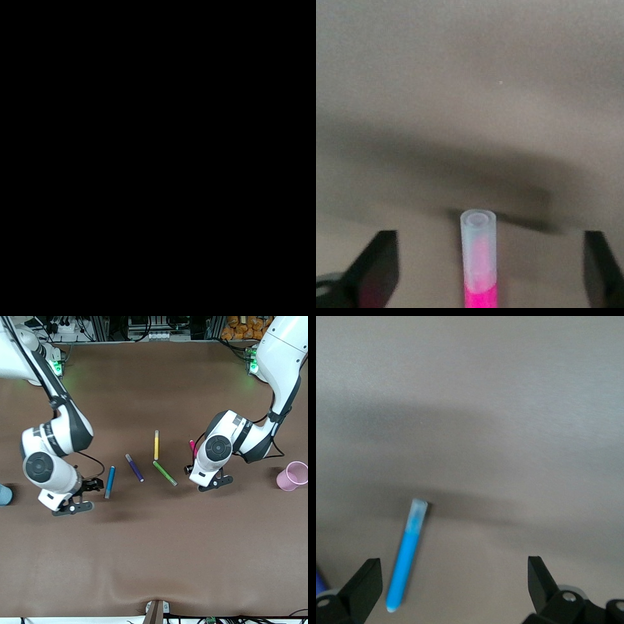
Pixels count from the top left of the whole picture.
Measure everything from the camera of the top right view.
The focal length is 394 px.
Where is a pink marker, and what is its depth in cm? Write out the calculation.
Location: (479, 287)
Edges: (464, 281), (497, 280)
Apparent size = √((497 − 464)² + (281 − 280)²) = 33 px
Actual size ≈ 1.5 cm
Distance from the camera = focal length × actual size ÷ apparent size = 394 × 1.5 ÷ 33 = 17.9 cm
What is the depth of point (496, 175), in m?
0.169
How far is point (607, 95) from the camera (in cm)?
15.2
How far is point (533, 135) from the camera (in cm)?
16.1
